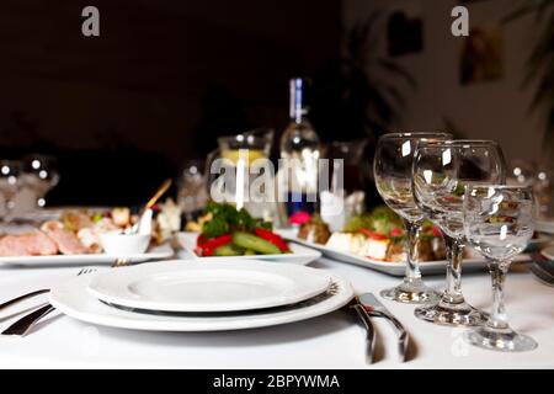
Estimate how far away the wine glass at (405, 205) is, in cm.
79.1
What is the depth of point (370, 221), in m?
1.14
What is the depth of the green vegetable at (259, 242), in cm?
104.8
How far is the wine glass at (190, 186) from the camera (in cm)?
236.4
